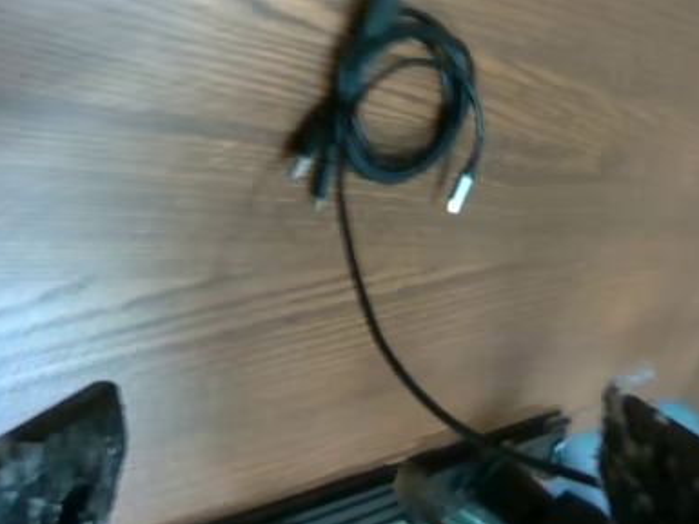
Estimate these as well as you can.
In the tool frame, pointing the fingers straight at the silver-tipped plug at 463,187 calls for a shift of 69 mm right and 106 mm down.
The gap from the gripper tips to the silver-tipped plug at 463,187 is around 353 mm.
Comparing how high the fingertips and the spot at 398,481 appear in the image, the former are higher.
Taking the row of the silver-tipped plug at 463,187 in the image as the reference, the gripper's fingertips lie below it.
